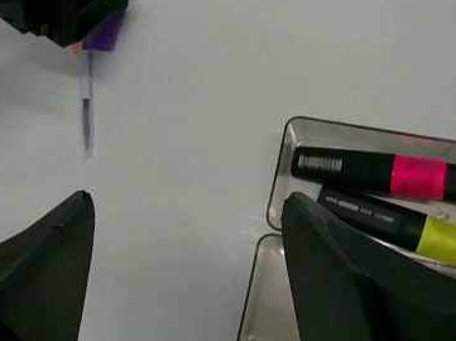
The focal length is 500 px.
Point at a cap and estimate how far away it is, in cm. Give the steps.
Pixel: (447, 241)
Endpoints: (441, 260), (453, 224)
Size in pixels = √((453 - 441)² + (260 - 224)²) = 38 px
Actual size ≈ 2.5 cm
Depth = focal length × actual size / size in pixels = 500 × 2.5 / 38 = 32.9 cm
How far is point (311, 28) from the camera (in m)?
0.413
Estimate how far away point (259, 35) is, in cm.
42.3
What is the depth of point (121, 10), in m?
0.432
